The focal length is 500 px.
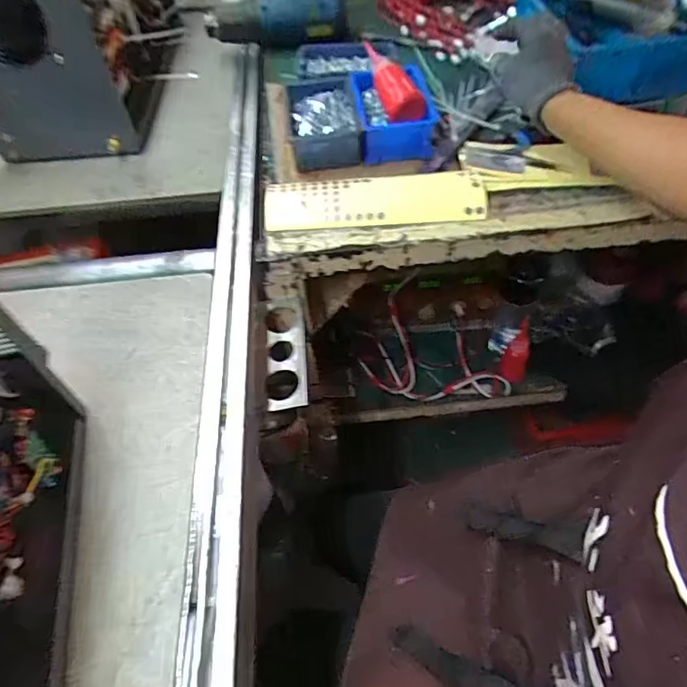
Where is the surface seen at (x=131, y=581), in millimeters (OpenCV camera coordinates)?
(-166, 186, 388)

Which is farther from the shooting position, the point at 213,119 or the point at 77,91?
the point at 213,119

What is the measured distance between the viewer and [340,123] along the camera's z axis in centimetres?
64.9

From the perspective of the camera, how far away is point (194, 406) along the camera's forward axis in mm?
476

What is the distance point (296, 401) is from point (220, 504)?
14.3 centimetres

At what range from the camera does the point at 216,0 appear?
1169 mm

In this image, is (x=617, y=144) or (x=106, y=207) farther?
(x=106, y=207)

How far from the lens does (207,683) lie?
1.166 ft

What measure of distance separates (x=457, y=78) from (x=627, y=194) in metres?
0.356

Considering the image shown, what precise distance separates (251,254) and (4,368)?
269mm

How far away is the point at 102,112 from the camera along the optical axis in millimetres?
695

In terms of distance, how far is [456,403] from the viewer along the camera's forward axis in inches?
36.15

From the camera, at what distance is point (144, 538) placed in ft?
1.336

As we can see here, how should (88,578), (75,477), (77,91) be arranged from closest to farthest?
(88,578), (75,477), (77,91)

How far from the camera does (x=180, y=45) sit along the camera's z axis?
0.827 metres

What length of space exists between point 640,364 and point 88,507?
99.1cm

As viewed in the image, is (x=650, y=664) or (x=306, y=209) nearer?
(x=650, y=664)

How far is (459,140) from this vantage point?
0.672m

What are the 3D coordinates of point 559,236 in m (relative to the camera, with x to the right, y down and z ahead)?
(0.253, -0.125, 0.583)

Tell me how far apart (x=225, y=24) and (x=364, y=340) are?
59.2cm

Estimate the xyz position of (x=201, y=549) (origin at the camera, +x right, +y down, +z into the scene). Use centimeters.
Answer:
(-11.4, 16.6, 40.2)

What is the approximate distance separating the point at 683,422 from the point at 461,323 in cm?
74.6

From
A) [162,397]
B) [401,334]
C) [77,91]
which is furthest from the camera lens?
[401,334]
